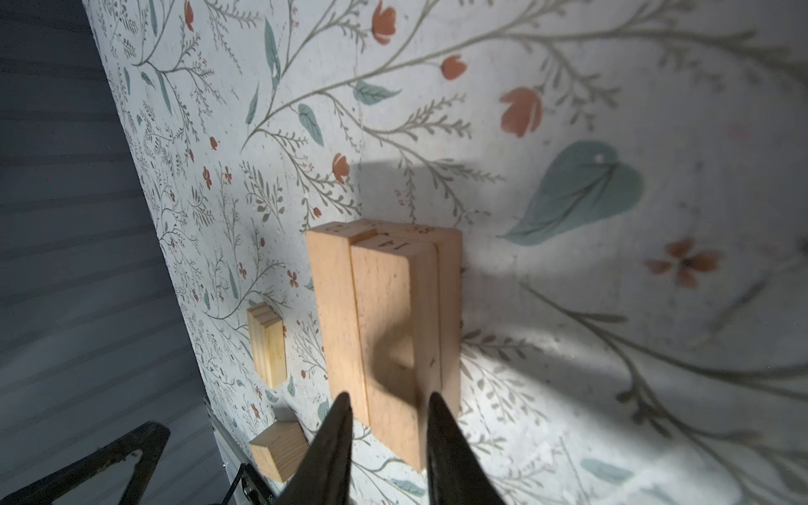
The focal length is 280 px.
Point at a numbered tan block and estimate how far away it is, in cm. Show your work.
Position in the image: (265, 323)
Endpoints: (262, 303), (274, 387)
Span in pixels = sqrt((274 - 262)^2 + (387 - 303)^2) = 85 px
Actual span ≈ 6.6 cm
Depth = focal length * actual span / span in pixels = 280 * 6.6 / 85 = 21.7 cm
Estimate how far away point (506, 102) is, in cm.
7.8
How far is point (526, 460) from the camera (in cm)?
10.3
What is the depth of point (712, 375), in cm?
6.4
